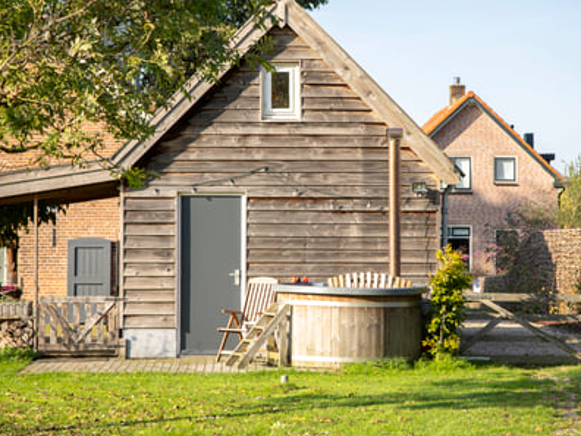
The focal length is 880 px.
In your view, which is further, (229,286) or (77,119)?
(229,286)

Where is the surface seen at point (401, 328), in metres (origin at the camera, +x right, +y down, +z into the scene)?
(1.73, 1.72, 13.59)

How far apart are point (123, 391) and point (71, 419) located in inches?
80.7

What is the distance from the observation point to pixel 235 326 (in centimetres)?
1561

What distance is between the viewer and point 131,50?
894 centimetres

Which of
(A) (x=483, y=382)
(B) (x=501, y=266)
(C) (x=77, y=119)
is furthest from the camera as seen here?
(B) (x=501, y=266)

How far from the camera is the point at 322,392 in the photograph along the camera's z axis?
452 inches

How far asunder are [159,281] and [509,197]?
98.1 feet

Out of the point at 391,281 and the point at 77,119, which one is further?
the point at 391,281

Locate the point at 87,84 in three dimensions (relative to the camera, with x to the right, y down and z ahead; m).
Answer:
(-1.75, -1.16, 7.73)

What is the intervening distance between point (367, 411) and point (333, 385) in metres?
2.12

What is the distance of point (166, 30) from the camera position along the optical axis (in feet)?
28.6

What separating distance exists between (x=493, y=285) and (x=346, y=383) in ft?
56.6

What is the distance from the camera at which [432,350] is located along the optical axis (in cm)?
1396

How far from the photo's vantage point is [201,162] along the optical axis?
16.1 metres

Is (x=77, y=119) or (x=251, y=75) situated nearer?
(x=77, y=119)

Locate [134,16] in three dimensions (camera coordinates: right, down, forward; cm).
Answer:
(-157, -203, 898)

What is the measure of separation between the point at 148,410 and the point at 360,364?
401 cm

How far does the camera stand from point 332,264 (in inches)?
628

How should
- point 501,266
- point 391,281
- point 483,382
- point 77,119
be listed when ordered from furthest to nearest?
point 501,266, point 391,281, point 483,382, point 77,119

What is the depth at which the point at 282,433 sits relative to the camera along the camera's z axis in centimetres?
888

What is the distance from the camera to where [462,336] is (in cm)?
1422

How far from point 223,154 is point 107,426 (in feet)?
24.4
